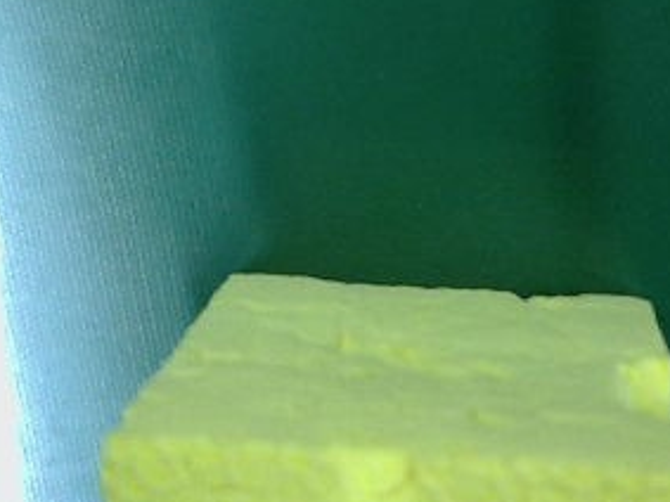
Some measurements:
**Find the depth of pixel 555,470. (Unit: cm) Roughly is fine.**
11

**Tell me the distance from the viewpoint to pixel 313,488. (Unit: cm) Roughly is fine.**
12

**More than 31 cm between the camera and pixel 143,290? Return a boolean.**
False

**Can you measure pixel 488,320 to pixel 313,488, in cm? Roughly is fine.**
4

